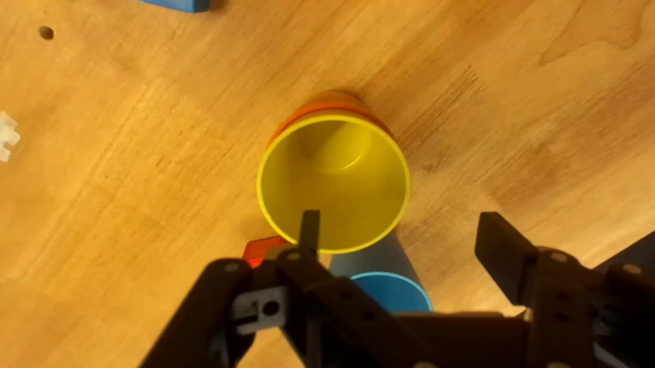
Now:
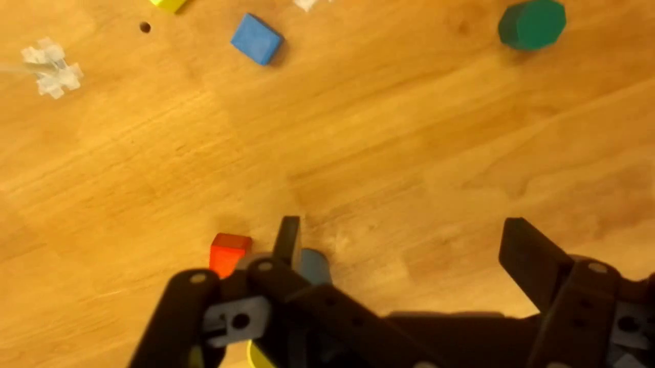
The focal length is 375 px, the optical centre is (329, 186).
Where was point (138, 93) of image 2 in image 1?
[82, 117]
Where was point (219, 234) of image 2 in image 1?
[249, 243]
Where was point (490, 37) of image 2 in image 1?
out of view
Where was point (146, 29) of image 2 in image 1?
[49, 35]
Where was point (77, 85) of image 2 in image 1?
[16, 137]
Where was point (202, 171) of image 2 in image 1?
[197, 180]
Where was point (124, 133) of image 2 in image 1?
[93, 170]
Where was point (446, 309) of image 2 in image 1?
[569, 235]
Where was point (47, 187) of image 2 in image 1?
[54, 259]
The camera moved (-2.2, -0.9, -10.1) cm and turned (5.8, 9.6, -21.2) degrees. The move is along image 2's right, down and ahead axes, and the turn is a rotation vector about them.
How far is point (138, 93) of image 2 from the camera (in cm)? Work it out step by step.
Same point in image 1: (82, 117)
Lens distortion: small
Without the rotation = (82, 117) rotated by (-5.8, -9.6, 21.2) degrees = (32, 44)
Disparity in x = 32 - 138 = -106 px
Pixels from centre = 32 - 329 = -297 px
Depth = (focal length * move right - pixels from centre * move ahead) / disparity = (375 * (-2.2) - (-297) * (-10.1)) / (-106) = (-825 - 2999.7) / (-106) = -3824.7 / (-106) = 36.1 cm
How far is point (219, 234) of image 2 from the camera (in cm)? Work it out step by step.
Same point in image 1: (249, 243)
Lens distortion: small
Without the rotation = (249, 243) rotated by (-5.8, -9.6, 21.2) degrees = (156, 238)
Disparity in x = 156 - 219 = -63 px
Pixels from centre = 156 - 329 = -173 px
Depth = (focal length * move right - pixels from centre * move ahead) / disparity = (375 * (-2.2) - (-173) * (-10.1)) / (-63) = (-825 - 1747.3) / (-63) = -2572.3 / (-63) = 40.8 cm
